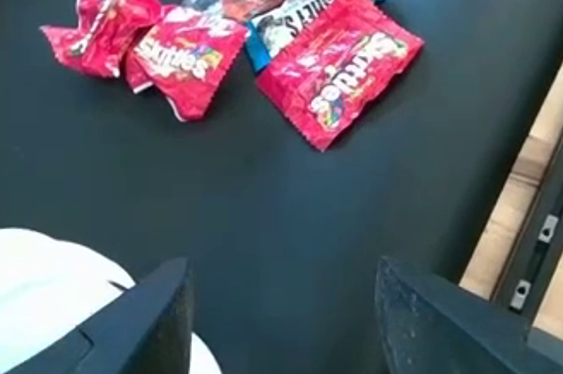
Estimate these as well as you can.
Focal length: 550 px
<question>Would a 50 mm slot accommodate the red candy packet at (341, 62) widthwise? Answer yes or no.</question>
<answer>No.</answer>
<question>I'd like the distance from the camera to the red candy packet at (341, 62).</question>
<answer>Maybe 318 mm.</answer>
